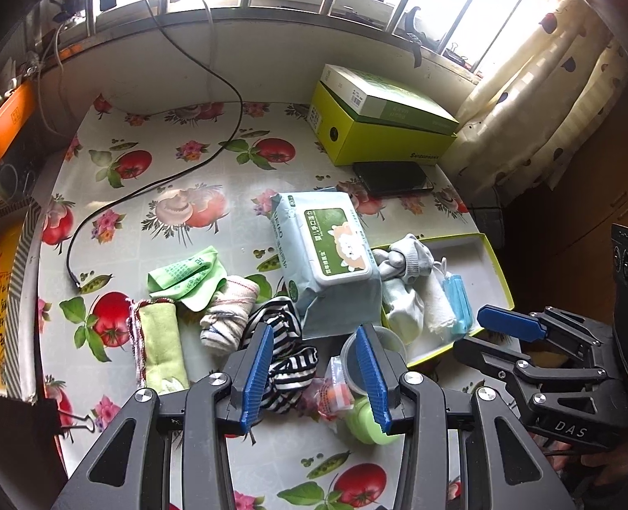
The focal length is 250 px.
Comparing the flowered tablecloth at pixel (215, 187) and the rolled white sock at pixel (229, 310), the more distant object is the flowered tablecloth.
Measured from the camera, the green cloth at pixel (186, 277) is 257 millimeters away.
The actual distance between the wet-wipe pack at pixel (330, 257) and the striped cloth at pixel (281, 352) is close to 109 millimeters.
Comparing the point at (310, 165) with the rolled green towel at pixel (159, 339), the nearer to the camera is the rolled green towel at pixel (159, 339).
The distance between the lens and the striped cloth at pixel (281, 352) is 244 millimeters.
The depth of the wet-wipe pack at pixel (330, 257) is 253 millimeters.
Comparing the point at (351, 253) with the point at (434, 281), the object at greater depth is the point at (434, 281).
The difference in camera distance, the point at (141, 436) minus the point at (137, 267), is -213 millimeters.
